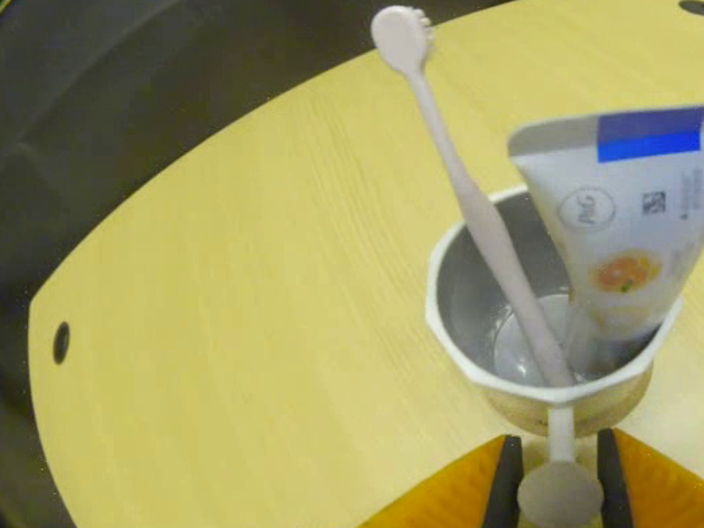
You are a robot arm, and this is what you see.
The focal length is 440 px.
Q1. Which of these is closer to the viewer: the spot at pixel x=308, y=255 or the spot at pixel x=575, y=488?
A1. The spot at pixel x=575, y=488

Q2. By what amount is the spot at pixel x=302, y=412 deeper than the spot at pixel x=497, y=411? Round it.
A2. About 0.06 m

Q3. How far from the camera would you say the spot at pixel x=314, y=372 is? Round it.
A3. About 0.29 m

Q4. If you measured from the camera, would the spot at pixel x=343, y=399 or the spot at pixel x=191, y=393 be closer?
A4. The spot at pixel x=343, y=399

